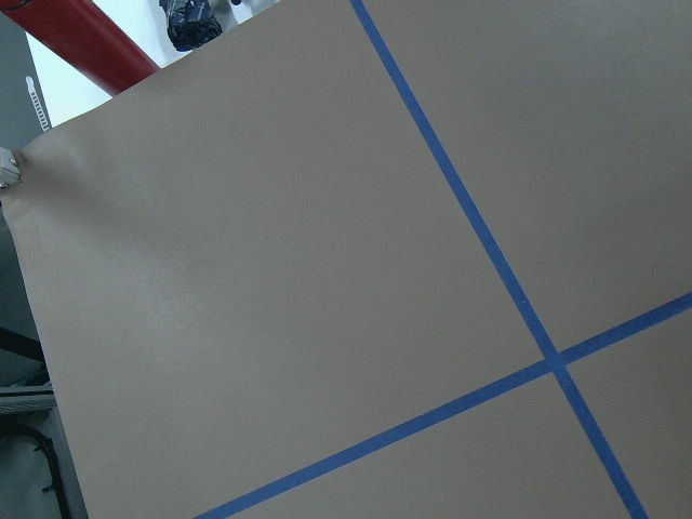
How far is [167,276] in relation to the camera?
1.476ft

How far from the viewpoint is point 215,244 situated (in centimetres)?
44.6

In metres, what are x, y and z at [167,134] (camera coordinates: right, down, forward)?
(-0.170, -0.121, 0.477)

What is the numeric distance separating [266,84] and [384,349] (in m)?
0.263

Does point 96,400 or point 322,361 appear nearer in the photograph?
point 322,361

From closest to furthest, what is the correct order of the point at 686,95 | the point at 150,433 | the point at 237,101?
the point at 686,95 → the point at 150,433 → the point at 237,101

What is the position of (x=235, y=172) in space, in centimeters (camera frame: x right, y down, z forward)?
(-10.0, -8.1, 45.4)

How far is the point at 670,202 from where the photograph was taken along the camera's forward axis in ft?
1.214

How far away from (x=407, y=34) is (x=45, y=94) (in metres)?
0.443

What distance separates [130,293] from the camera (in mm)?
454

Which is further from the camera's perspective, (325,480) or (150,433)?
(150,433)

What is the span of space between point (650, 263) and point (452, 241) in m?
0.142

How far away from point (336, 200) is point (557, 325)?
20.0 cm

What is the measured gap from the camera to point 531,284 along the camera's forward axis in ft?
1.251

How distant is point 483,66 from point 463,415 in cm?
28.4

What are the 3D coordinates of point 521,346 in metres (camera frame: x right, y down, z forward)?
(0.130, 0.063, 0.375)

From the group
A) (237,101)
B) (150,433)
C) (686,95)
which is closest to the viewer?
(686,95)

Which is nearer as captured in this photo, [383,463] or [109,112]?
[383,463]

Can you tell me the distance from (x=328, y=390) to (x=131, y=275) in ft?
0.690

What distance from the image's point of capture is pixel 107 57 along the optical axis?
1.656 feet

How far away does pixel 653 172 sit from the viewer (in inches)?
14.82

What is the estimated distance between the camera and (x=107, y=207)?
0.476 m

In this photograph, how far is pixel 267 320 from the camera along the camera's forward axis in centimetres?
42.2
